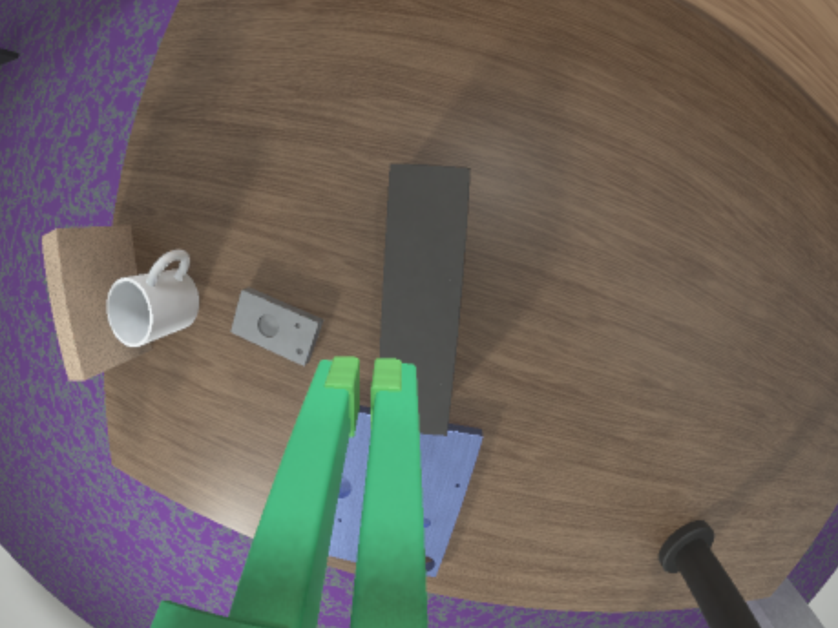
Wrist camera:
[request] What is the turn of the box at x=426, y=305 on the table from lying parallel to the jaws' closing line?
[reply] 89°
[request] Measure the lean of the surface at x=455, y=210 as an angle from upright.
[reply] 90°
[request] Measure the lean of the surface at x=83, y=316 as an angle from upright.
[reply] 0°
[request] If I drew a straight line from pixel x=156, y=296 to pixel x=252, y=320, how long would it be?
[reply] 10 centimetres
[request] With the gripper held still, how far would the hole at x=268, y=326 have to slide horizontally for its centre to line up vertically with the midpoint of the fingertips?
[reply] 14 centimetres
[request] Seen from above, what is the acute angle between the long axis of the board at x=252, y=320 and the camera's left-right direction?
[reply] 22°
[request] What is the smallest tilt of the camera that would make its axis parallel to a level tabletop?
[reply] 79°
